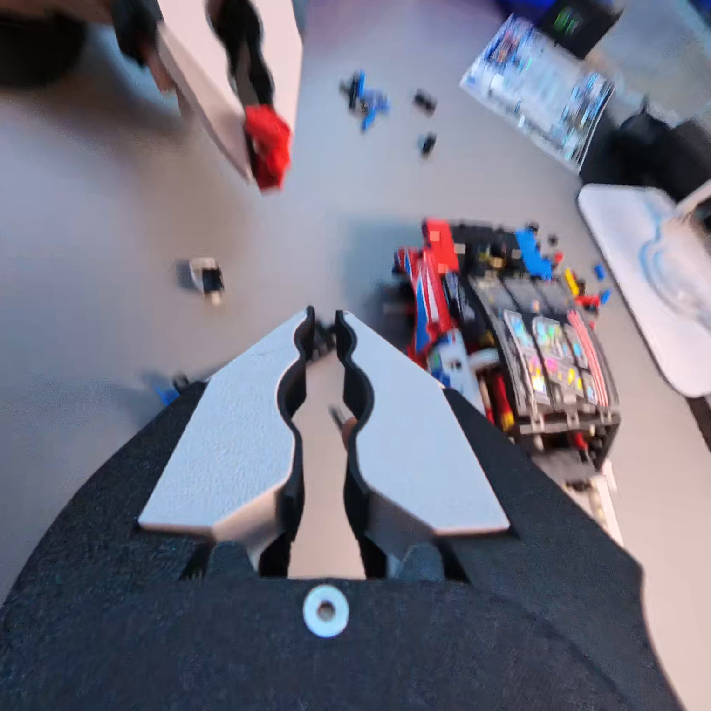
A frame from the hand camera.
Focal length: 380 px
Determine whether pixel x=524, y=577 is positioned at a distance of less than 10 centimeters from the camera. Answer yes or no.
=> Yes.
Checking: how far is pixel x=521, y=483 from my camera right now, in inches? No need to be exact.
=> Roughly 3 inches.
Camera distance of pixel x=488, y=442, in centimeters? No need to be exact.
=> 8 centimeters, roughly.
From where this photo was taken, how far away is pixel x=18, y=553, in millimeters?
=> Depth: 153 millimeters.
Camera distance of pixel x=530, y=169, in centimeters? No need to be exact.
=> Roughly 39 centimeters from the viewpoint.
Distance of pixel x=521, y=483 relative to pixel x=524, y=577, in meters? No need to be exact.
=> Roughly 0.02 meters.
